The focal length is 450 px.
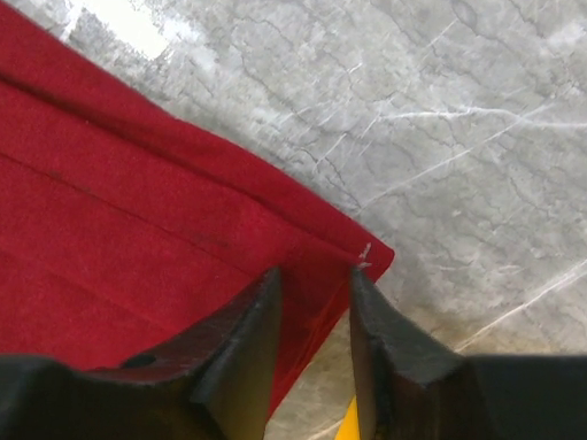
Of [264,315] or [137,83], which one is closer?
[264,315]

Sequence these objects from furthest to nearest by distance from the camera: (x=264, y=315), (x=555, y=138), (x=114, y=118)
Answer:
(x=555, y=138) > (x=114, y=118) > (x=264, y=315)

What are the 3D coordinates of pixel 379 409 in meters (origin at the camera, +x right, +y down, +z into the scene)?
(0.012, 0.026, 0.060)

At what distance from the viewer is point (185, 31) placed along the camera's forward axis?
0.141 metres

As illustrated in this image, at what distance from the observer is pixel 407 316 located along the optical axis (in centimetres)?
17.9

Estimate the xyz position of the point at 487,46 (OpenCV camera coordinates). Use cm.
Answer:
(6.8, -6.1, 15.4)

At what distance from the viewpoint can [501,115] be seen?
0.161 metres

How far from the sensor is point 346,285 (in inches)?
6.48

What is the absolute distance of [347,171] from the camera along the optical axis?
159 mm

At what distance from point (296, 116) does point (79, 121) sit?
0.217 ft

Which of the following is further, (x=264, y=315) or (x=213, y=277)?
(x=213, y=277)

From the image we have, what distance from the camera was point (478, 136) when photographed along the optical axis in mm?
162

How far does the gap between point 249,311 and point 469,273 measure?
10.9 centimetres

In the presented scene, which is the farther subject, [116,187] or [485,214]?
[485,214]

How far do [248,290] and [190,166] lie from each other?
0.162ft

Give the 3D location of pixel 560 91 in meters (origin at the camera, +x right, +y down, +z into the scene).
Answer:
(0.100, -0.049, 0.162)

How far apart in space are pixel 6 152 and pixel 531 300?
0.199 metres

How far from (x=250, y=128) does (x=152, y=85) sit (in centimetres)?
3.3

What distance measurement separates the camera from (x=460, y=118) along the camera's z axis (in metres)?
0.160

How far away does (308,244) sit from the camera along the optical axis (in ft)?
0.514

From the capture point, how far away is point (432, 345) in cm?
8.3

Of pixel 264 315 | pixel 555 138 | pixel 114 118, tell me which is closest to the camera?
pixel 264 315

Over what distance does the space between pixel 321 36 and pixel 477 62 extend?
57 mm
